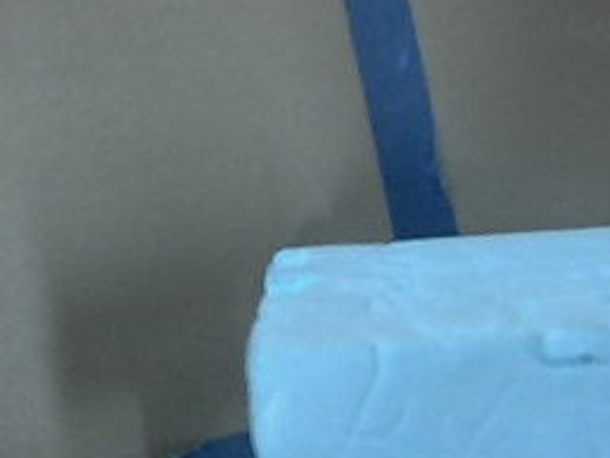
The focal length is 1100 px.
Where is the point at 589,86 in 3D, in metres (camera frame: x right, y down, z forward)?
(0.044, -0.022, 0.168)

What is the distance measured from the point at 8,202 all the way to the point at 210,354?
0.131ft

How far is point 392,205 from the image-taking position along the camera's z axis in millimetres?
173

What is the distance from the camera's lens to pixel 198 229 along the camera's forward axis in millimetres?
175

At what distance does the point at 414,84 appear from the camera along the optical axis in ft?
0.556

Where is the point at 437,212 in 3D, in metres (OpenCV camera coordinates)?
(0.021, -0.003, 0.173)

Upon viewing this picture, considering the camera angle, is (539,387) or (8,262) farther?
(8,262)

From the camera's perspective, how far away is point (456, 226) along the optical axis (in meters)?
0.173

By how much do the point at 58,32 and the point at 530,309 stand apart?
0.292 feet

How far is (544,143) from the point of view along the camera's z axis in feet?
0.559

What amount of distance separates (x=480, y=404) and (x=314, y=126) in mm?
68

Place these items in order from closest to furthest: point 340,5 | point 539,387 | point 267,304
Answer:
1. point 539,387
2. point 267,304
3. point 340,5

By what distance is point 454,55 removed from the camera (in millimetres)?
168

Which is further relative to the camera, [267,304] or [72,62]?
[72,62]

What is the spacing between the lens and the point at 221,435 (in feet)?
0.592

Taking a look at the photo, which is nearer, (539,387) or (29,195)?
(539,387)

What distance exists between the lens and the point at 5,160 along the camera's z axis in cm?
17.4

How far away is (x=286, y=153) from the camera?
0.172 meters

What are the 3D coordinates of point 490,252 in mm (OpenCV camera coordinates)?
(25, 3, 152)

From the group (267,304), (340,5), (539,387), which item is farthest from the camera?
(340,5)

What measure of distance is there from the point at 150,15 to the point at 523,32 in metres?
0.058

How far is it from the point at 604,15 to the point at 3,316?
106 mm
